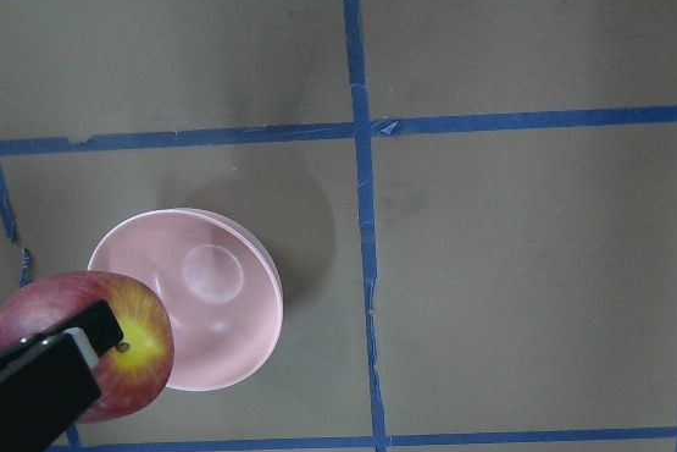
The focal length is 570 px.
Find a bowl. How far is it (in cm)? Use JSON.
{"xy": [212, 274], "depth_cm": 39.4}
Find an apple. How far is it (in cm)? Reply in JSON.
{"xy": [131, 373], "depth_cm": 27.2}
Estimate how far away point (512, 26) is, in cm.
33.2
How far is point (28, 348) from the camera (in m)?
0.207
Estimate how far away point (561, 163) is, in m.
0.361
